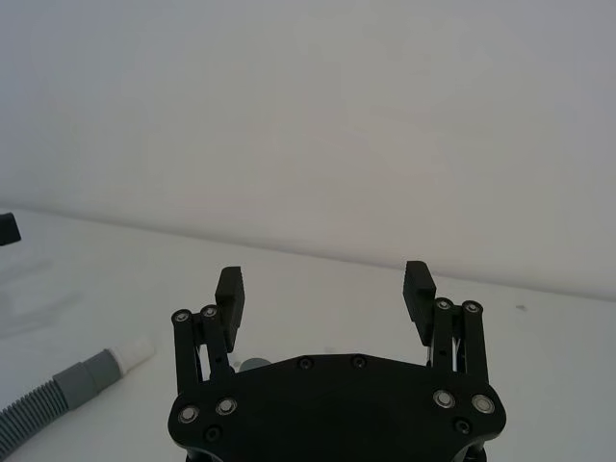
distance camera the spot at pixel (33, 298)
Roughly 33.2 cm from the viewpoint.
distance camera the spot at pixel (410, 47)
Roughly 31.7 cm from the viewpoint.
distance camera the spot at pixel (314, 252)
Roughly 43.9 cm from the viewpoint.
distance camera the spot at pixel (132, 357)
Roughly 27.6 cm from the viewpoint.
